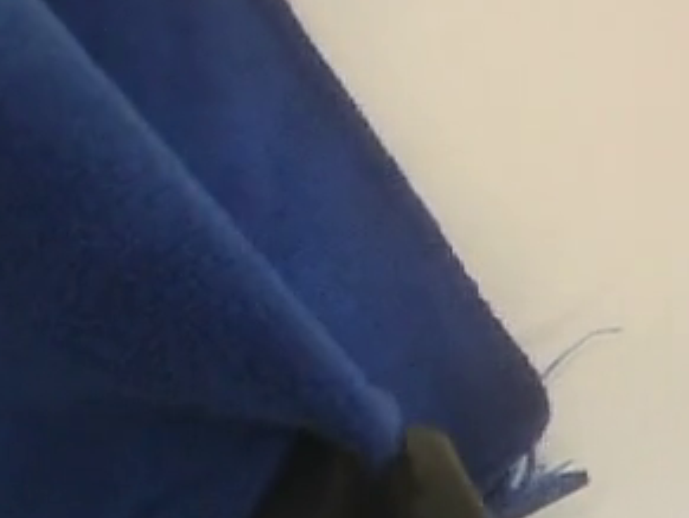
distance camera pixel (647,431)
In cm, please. Pixel (647,431) sits about 25.3 centimeters away.
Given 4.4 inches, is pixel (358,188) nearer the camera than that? no
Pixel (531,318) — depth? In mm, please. Around 248 millimeters.
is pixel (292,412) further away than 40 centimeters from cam no
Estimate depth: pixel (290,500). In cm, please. It's roughly 9.9 centimeters from the lens.
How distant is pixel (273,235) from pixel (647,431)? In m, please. I get 0.096 meters.
